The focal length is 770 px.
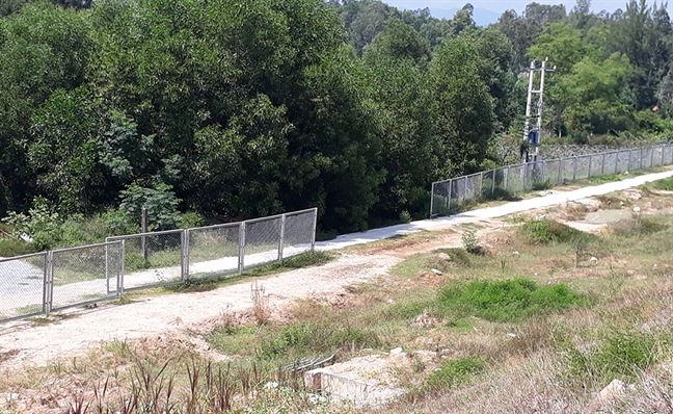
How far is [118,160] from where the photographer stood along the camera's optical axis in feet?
70.0

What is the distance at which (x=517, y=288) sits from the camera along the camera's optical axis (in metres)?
16.2

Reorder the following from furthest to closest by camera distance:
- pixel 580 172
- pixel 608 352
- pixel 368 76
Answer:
pixel 580 172
pixel 368 76
pixel 608 352

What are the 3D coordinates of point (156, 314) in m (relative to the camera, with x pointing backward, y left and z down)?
(-13.96, 3.26, 1.95)

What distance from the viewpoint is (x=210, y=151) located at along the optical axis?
21.4 meters

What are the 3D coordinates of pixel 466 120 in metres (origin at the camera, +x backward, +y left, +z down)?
(-34.03, -5.76, -3.83)

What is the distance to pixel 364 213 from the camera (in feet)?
83.9

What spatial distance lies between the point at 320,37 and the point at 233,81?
3580 mm

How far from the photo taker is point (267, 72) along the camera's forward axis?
22.9 m

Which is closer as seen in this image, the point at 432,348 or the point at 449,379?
the point at 449,379

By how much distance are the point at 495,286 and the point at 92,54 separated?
14.6m

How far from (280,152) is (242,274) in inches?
216

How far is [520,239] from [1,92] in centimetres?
1690

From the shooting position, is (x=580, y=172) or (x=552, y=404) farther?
(x=580, y=172)

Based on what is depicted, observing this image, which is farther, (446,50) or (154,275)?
(446,50)

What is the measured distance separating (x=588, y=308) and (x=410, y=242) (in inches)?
400

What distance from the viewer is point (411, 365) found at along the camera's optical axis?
11242 millimetres

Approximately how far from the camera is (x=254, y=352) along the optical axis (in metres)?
12.4

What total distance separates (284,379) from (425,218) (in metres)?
20.1

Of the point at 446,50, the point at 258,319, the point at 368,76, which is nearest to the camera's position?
the point at 258,319

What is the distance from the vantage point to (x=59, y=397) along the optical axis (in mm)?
9781

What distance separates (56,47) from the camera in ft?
78.6

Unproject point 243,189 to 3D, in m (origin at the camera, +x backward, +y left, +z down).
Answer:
(-22.48, 2.71, -0.50)
